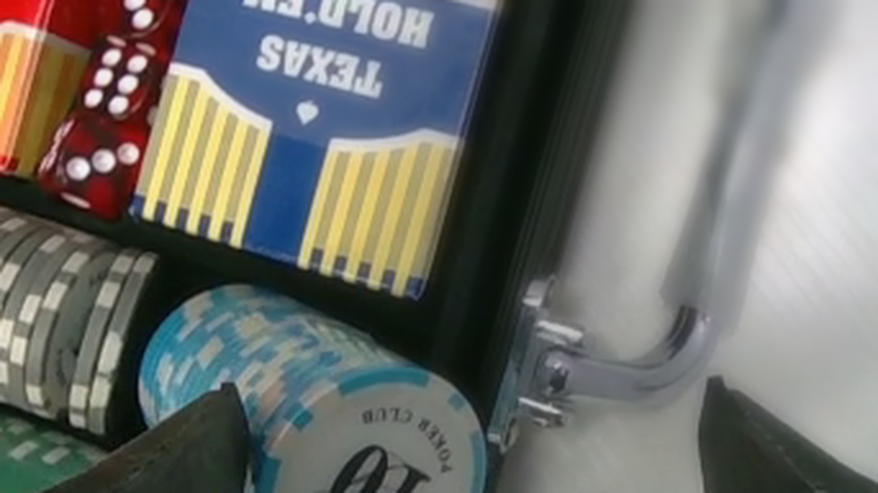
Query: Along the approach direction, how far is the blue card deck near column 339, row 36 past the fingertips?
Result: 85 millimeters in the pointing direction.
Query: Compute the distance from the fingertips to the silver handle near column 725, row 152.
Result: 84 millimeters in a straight line.
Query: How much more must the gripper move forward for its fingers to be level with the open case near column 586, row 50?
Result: 72 millimeters from the fingertips.
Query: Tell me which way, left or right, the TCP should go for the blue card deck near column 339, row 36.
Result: Easy: left.
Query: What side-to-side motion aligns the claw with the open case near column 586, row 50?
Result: Roughly 20 millimeters to the right.
